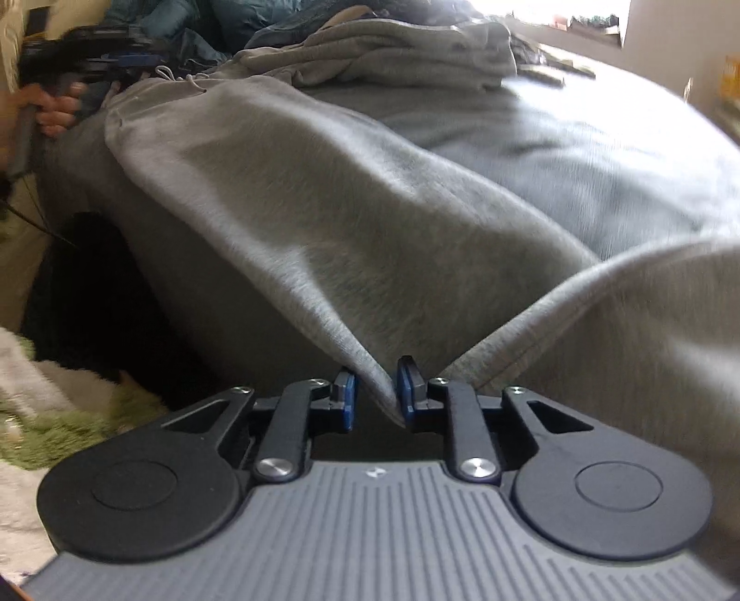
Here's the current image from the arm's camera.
| pixel (617, 40)/pixel (428, 555) closer to camera | pixel (428, 555) |
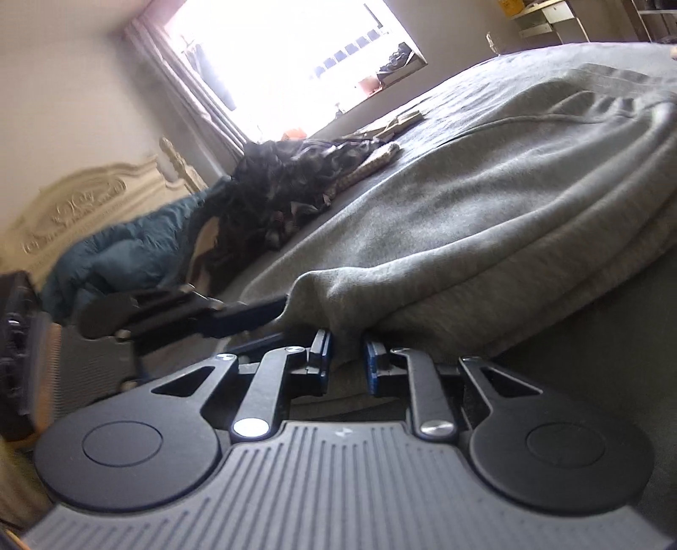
| pixel (405, 18)/pixel (227, 147) closer to camera | pixel (405, 18) |
